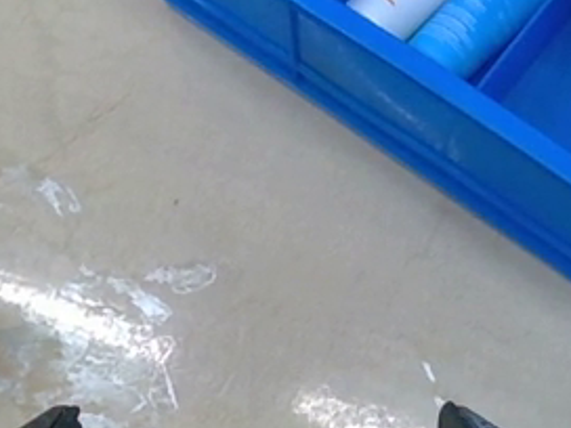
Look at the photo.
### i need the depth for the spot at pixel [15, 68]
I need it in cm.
42.2

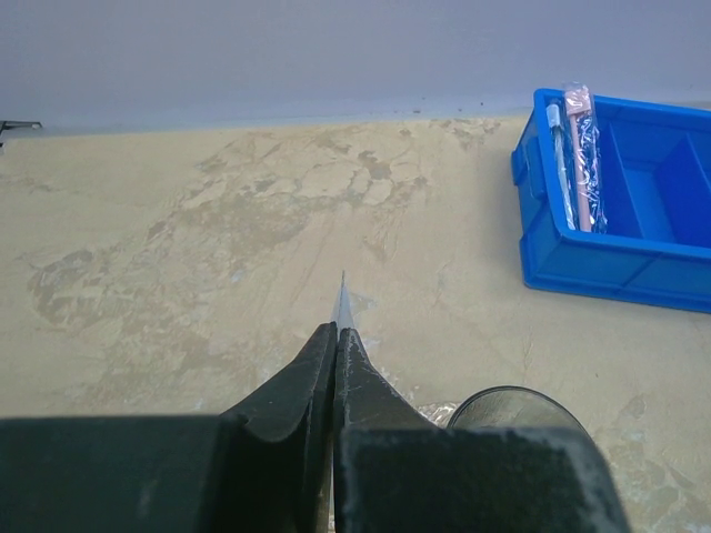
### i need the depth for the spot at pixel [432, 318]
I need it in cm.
38.4

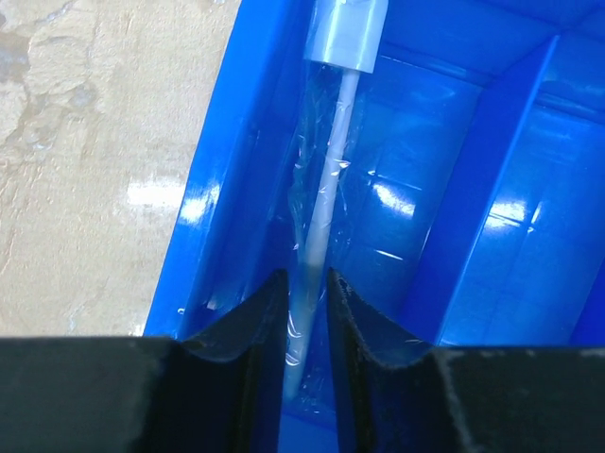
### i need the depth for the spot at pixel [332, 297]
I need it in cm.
11.2

